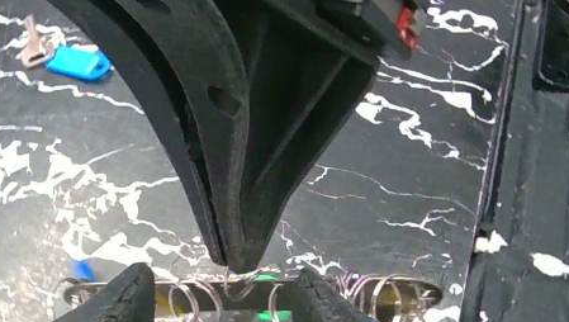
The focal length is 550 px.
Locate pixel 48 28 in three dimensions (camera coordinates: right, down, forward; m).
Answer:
(-0.170, -0.095, 0.387)

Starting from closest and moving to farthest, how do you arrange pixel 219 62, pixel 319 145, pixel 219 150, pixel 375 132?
pixel 219 62 → pixel 219 150 → pixel 319 145 → pixel 375 132

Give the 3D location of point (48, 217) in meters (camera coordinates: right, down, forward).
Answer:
(-0.135, 0.032, 0.301)

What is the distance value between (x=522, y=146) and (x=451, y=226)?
0.08m

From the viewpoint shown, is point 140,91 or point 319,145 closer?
point 140,91

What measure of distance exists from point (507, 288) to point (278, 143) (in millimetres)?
205

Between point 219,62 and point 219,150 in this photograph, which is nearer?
point 219,62

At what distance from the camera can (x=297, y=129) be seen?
0.17 m

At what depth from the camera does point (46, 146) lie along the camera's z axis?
0.33 m

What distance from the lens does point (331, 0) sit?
0.410 ft

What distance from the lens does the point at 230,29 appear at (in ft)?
0.37

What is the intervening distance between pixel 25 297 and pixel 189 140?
0.19m

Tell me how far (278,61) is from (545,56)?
31.1cm

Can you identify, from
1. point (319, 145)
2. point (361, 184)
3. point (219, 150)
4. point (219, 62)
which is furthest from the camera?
point (361, 184)

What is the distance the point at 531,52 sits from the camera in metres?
0.41

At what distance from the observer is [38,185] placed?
31.2 cm

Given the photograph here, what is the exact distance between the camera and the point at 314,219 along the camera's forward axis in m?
0.32

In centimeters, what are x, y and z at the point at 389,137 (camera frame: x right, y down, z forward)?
(6.5, -1.4, 35.4)

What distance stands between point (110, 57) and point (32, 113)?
242 millimetres

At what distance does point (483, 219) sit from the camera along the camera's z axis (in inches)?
12.86

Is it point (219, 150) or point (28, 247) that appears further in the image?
point (28, 247)

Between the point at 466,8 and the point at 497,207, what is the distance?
6.70 inches

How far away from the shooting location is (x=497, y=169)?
34.8 centimetres
